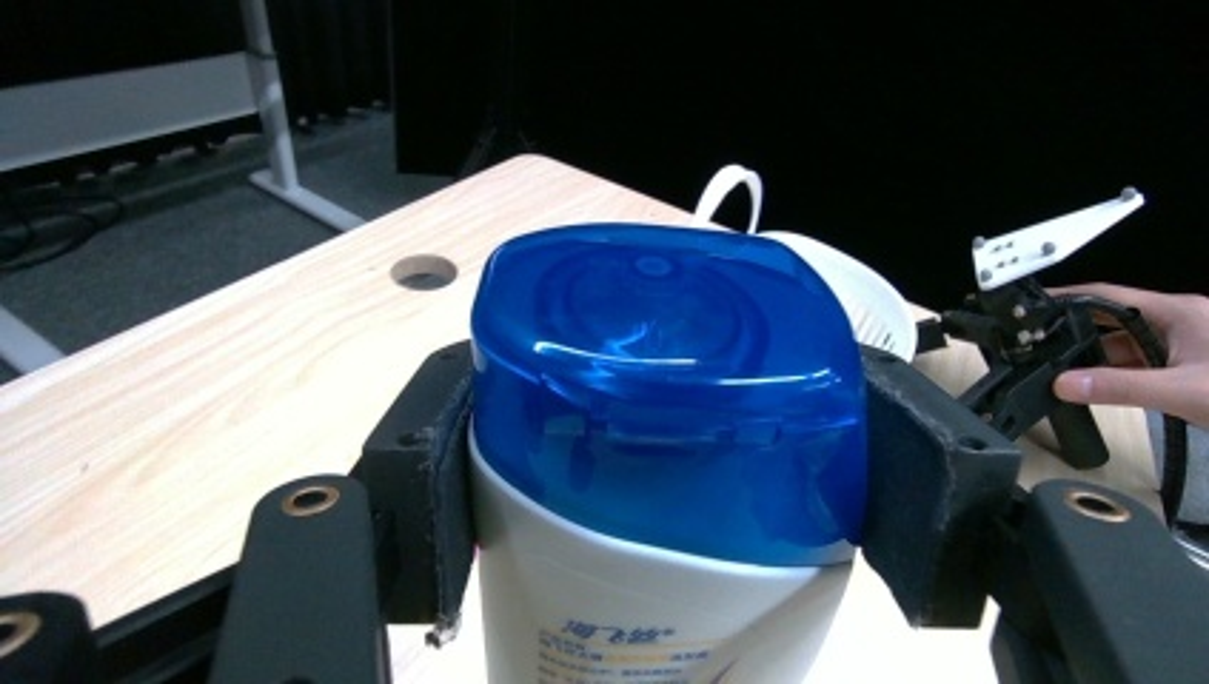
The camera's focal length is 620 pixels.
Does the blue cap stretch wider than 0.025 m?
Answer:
Yes
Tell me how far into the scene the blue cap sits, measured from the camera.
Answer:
0.069 m
